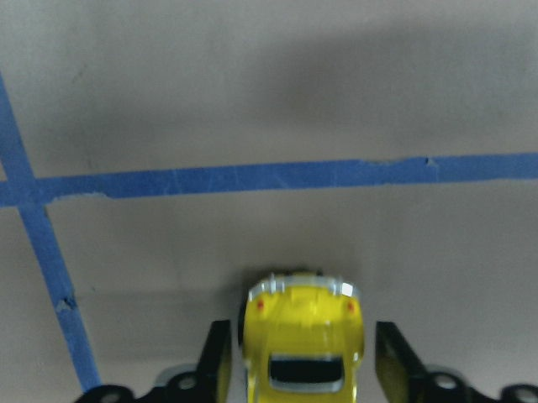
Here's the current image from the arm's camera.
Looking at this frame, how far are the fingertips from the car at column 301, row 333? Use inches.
About 1.0in.

